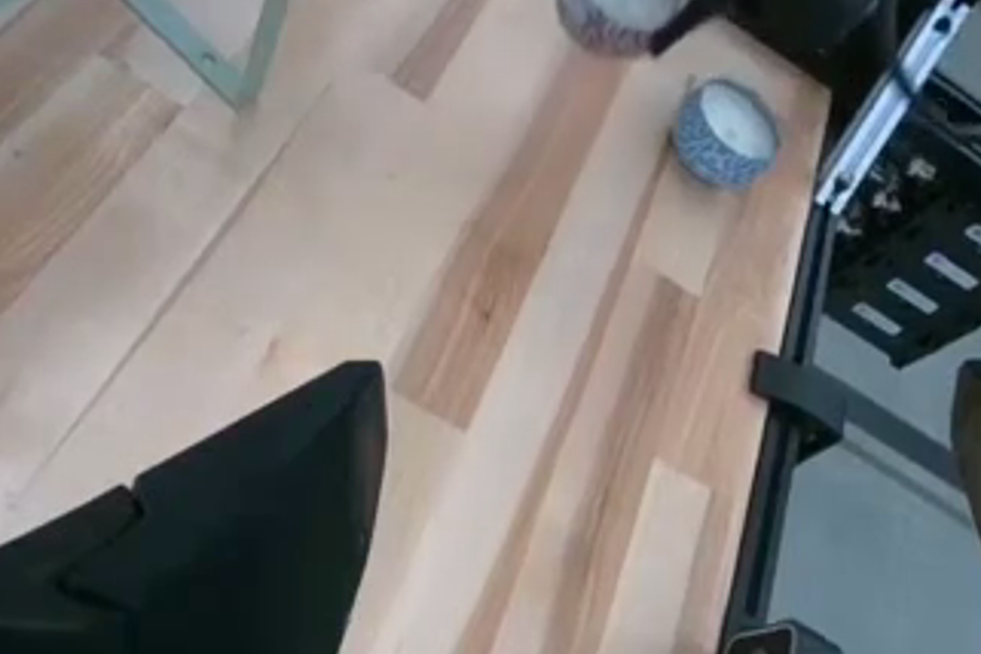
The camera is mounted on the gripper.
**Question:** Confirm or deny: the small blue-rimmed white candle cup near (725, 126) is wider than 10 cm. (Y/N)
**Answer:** N.

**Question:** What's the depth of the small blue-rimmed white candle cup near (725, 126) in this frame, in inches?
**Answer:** Around 24.1 in.

